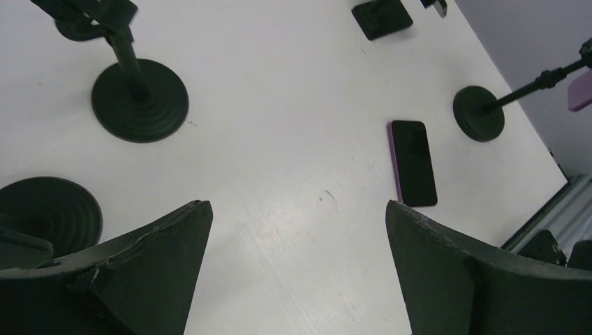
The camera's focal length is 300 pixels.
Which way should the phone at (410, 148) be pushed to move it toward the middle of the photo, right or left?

left

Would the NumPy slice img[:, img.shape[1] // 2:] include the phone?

yes

